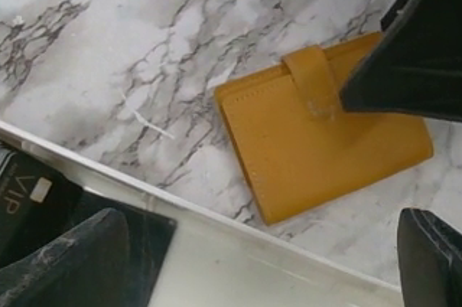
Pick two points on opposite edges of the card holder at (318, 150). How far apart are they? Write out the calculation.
Real size: about 8.0 cm
Opposite edges: (294, 54), (351, 191)
Size in the image = sqrt((351 - 294)^2 + (191 - 54)^2) = 148 px
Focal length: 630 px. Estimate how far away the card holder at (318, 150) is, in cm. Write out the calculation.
Depth = focal length * real size / size in the image = 630 * 8.0 / 148 = 34.1 cm
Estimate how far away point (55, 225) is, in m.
0.31
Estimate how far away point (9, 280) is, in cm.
9.7
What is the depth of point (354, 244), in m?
0.35
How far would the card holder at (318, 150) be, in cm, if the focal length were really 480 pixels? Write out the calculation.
Depth = focal length * real size / size in the image = 480 * 8.0 / 148 = 25.9 cm
